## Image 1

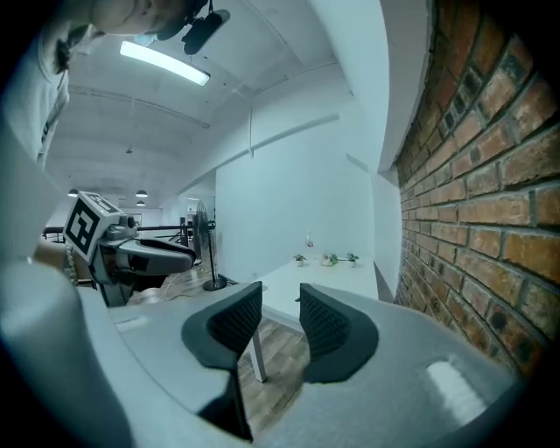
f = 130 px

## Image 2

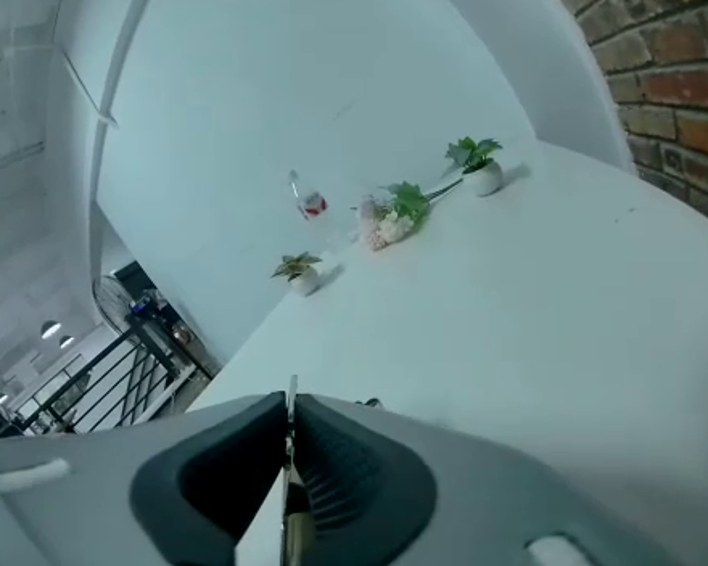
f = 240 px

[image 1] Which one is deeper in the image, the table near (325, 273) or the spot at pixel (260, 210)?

the spot at pixel (260, 210)

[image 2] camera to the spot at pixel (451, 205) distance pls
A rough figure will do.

42 cm

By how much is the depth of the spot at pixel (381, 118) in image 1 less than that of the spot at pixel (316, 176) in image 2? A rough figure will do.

38 cm

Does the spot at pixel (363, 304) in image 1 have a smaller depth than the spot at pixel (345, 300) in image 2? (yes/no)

yes

